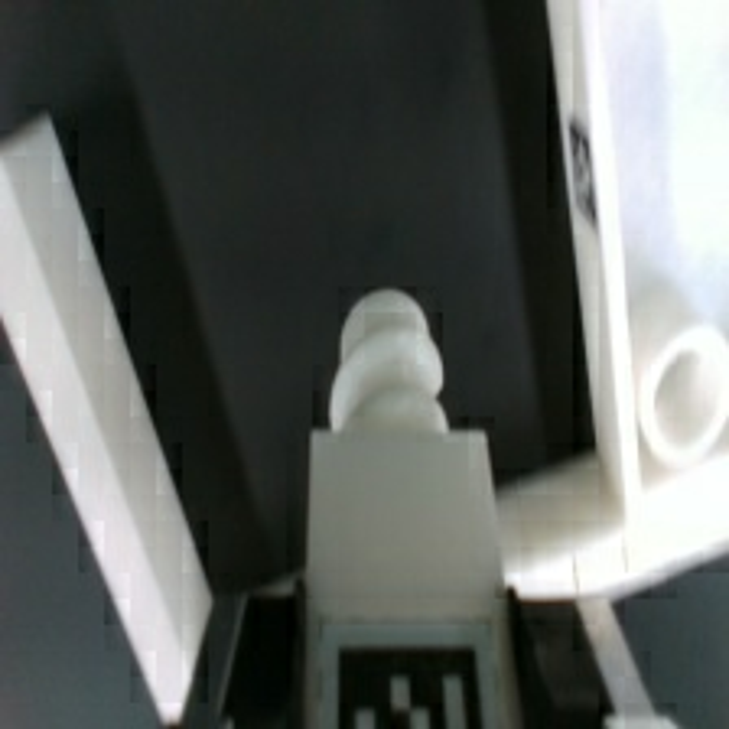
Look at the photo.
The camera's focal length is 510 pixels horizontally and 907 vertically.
* **distance from camera to the spot at pixel (x=688, y=131):** 7.6 inches.
* **more distant: the spot at pixel (x=271, y=525) or the spot at pixel (x=453, y=261):** The spot at pixel (x=271, y=525).
* **est. distance the spot at pixel (x=688, y=131) to the spot at pixel (x=248, y=408):** 7.3 inches.
* **the spot at pixel (x=424, y=206) depth value:** 8.0 inches.
* **the spot at pixel (x=92, y=525) depth from viewpoint:** 8.2 inches.
* **the spot at pixel (x=248, y=408) depth estimate:** 9.0 inches.
